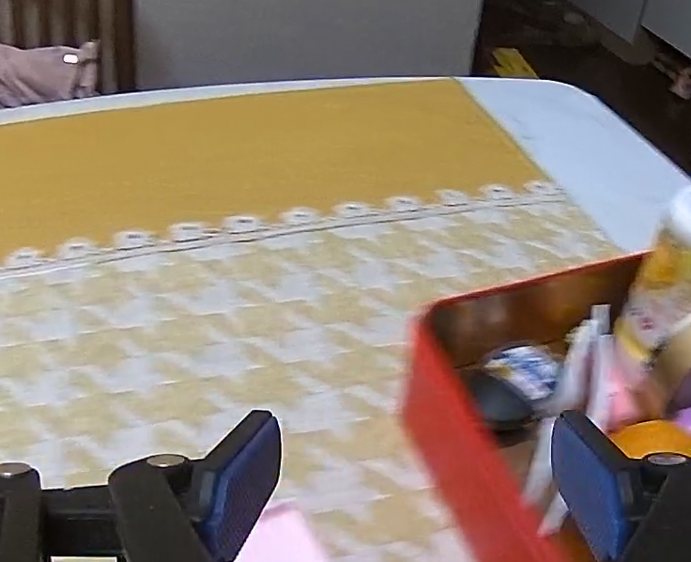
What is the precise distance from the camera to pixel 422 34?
4.432 feet

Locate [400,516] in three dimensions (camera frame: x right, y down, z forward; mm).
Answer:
(23, 103, 297)

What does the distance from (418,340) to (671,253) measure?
4.77 inches

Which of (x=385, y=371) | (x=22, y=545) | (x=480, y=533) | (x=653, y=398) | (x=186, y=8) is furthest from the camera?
(x=186, y=8)

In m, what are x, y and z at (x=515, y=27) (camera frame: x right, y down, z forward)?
(0.678, -1.028, 2.667)

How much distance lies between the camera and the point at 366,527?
29.2 centimetres

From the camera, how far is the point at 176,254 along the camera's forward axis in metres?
0.41

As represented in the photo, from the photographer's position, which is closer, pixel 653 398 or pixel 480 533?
pixel 480 533

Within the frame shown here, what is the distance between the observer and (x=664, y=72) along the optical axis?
2.50 m

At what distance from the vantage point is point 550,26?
2647 mm

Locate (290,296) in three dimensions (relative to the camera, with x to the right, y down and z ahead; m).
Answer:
(-0.031, 0.009, 0.394)

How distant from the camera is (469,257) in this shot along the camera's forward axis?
42.9 centimetres

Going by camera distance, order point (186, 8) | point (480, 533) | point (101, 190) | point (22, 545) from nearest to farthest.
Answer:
point (22, 545) < point (480, 533) < point (101, 190) < point (186, 8)

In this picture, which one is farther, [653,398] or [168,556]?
[653,398]

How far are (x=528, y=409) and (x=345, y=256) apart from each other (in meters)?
0.15

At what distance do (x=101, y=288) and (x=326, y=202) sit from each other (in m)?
0.16

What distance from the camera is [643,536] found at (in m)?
0.08

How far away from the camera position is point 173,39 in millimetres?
1196

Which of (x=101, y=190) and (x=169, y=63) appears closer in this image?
(x=101, y=190)

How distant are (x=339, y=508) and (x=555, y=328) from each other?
0.15 metres

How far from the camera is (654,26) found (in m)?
2.39

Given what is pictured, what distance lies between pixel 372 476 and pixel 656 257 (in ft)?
0.54

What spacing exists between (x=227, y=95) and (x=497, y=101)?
23.2 cm
